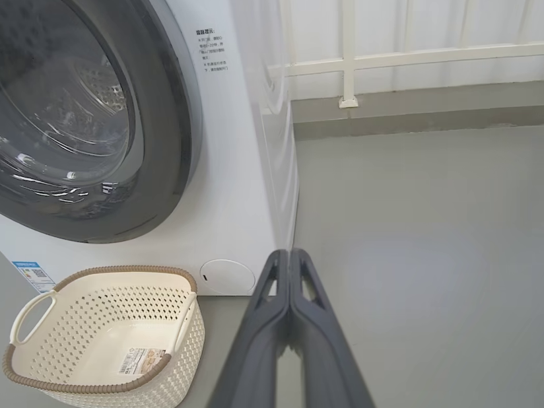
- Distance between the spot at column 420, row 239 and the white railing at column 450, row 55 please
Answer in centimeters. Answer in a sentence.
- Between the spot at column 420, row 239 and the white railing at column 450, row 55, the distance is 72.5 cm.
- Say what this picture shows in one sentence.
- A grey gripper points toward the floor near a white front-loading washing machine with a cream laundry basket in front of it.
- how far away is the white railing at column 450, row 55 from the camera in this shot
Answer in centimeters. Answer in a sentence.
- The camera sees the white railing at column 450, row 55 at a depth of 107.5 cm.
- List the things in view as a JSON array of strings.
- ["washing machine", "basket", "gripper", "railing", "ledge", "floor"]
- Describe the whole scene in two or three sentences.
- A white front-loading washing machine with a dark round door stands on a smooth grey floor, with a cream perforated basket with a brown rim in front of it. A white railing rises from a low grey ledge at the back, and the jaws of a grey gripper reach in from the bottom edge.
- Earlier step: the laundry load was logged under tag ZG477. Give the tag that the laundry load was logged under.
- ZG477
